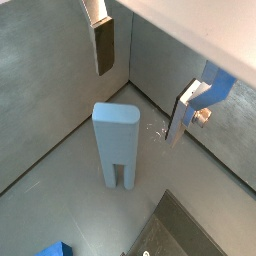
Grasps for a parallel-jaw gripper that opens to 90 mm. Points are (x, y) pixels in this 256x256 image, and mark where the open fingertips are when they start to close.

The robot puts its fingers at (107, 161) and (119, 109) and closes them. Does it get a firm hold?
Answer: Yes

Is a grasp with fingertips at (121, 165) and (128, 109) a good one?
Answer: Yes

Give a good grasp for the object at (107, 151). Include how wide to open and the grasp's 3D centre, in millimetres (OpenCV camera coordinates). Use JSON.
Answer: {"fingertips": [[87, 128], [147, 130]], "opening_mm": 76, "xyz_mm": [-9, 0, 200]}

